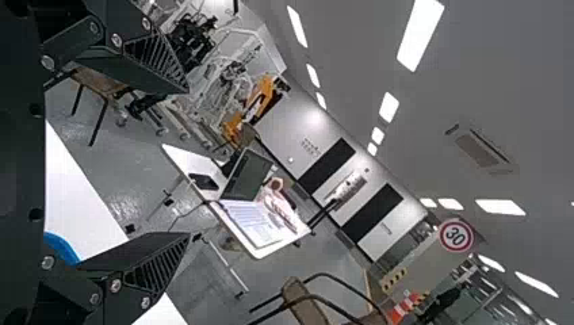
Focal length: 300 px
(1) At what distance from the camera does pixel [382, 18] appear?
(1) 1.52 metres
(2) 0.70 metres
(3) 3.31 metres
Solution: 3
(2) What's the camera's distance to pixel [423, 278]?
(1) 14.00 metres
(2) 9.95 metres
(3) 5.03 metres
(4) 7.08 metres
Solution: 4
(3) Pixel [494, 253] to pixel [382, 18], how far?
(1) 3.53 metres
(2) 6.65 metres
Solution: 2
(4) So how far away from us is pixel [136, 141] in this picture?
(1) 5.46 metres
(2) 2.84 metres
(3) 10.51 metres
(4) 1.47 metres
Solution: 2
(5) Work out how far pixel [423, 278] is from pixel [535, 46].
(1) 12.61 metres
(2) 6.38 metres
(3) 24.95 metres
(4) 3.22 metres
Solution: 2
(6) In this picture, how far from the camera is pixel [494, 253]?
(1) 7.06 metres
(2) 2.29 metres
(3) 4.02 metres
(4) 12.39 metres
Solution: 1
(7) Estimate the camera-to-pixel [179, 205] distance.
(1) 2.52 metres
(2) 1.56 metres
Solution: 1
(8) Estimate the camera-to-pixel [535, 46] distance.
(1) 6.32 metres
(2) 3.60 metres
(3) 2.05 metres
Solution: 3
